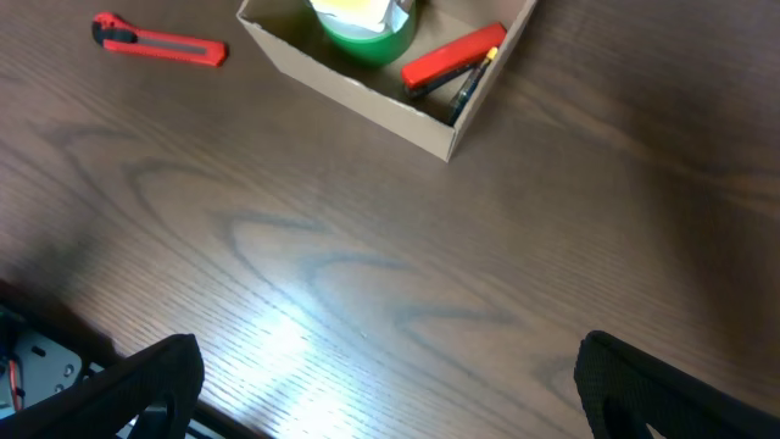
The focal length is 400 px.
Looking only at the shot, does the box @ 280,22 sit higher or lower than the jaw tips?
higher
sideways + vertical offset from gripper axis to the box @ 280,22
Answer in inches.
left 3.7 inches / up 3.3 inches
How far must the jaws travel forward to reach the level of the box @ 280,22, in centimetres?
about 31.3 centimetres
